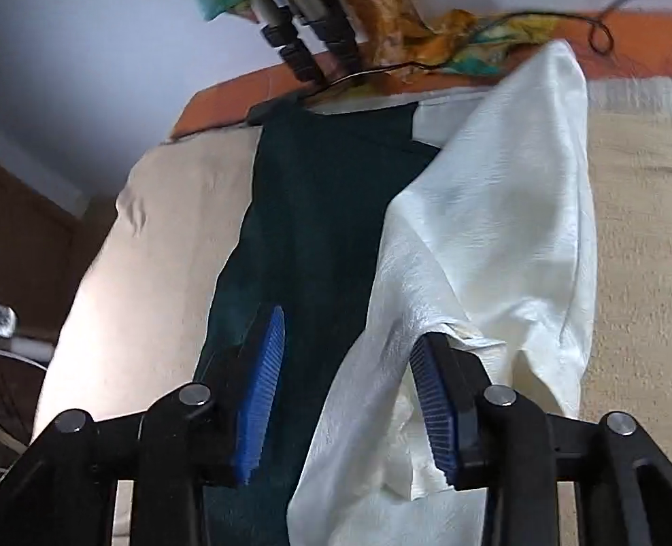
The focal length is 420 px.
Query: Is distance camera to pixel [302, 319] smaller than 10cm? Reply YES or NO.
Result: NO
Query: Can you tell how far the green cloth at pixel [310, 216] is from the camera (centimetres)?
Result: Around 26.8cm.
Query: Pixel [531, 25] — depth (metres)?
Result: The depth is 0.255m.
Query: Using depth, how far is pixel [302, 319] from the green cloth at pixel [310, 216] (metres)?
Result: ~0.072m
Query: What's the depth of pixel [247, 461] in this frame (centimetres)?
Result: Depth: 6.9cm.
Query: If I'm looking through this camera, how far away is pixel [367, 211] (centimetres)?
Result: About 24.6cm from the camera.
